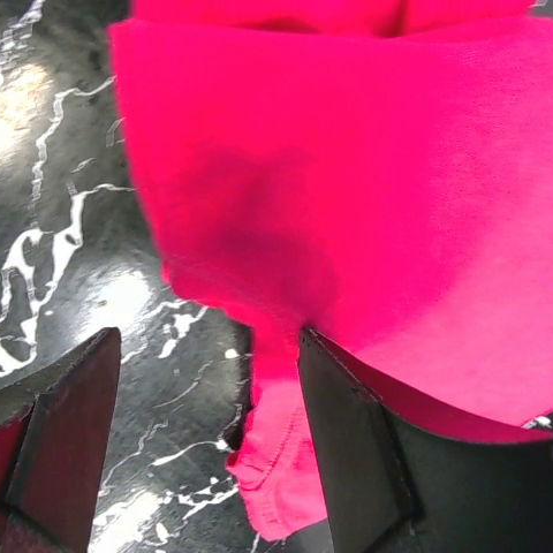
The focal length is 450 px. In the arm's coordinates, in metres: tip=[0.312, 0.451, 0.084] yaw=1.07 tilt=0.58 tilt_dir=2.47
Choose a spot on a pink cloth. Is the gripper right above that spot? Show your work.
Pink cloth: pixel (349, 181)
Where the gripper would land: (191, 279)
Offset right in the picture ≈ 0.055 m
Offset up in the picture ≈ 0.049 m
Picture right, in the arm's axes = (cos(yaw), sin(yaw)) = (cos(1.07), sin(1.07)) = (0.480, 0.877)
Picture up, in the arm's axes = (-sin(yaw), cos(yaw)) = (-0.877, 0.480)
Move = offset right · picture right + offset up · picture up = 0.055 · (0.480, 0.877) + 0.049 · (-0.877, 0.480) = (-0.017, 0.072) m
Goal = tip + move = (0.312, 0.451) + (-0.017, 0.072) = (0.295, 0.523) m
Distance to move = √((-0.017)² + 0.072²) = 0.074 m
Lined up (within 0.02 m)? 0.074 ≥ 0.02, so no
